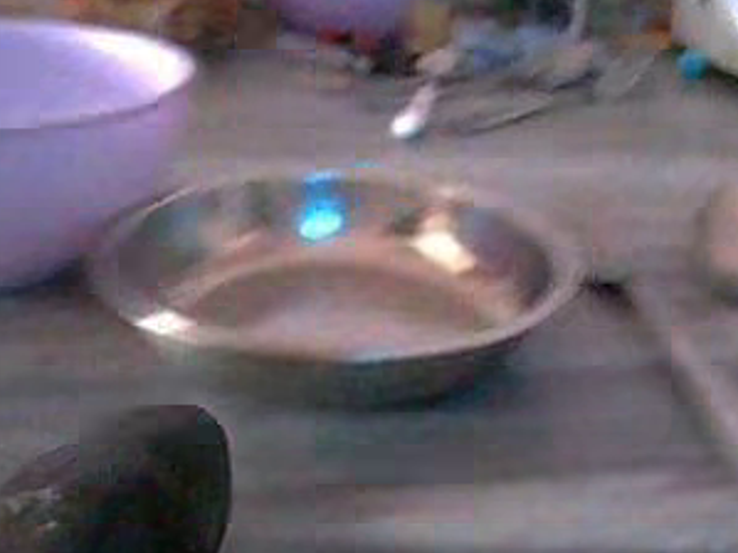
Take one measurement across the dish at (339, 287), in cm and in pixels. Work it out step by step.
True span ~ 14.0 cm
Endpoints: (92, 287), (576, 287)
Apparent span = 576 - 92 = 484 px
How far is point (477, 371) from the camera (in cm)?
28.6
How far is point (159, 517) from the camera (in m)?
0.080
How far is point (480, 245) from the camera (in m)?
0.350
